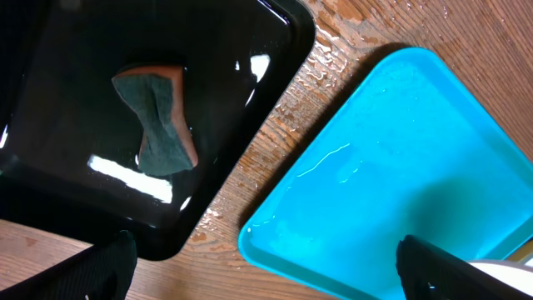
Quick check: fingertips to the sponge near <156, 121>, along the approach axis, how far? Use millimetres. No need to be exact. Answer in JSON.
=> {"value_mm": 134}
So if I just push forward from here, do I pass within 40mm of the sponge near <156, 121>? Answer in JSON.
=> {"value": false}
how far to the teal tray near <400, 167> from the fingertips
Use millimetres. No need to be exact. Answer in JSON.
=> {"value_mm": 279}
